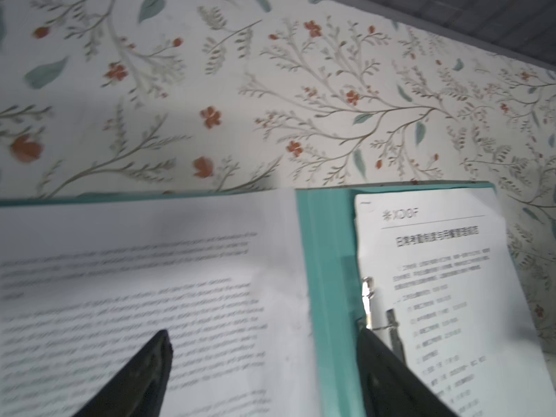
farther from camera (the spot at pixel <389, 24> vs the spot at pixel <32, 133>): spot at pixel <389, 24>
the spot at pixel <374, 299> to the spot at pixel <317, 168> dist (mm): 116
the spot at pixel <345, 27> depth (mm): 258
the spot at pixel <317, 168> depth value (mm): 213
d_depth(the spot at pixel <374, 299>, the spot at pixel <186, 359>) (mm): 59
the spot at pixel <270, 298> camera depth (mm): 174
